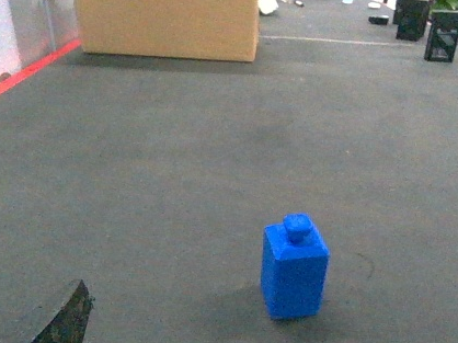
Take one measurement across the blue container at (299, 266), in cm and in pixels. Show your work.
Actual size ≈ 5.7 cm
Endpoints: (262, 266), (327, 266)
Apparent size = 327 − 262 = 65 px
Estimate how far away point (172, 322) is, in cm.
38.4
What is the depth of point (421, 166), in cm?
67.2
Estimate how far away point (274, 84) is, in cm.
100.0
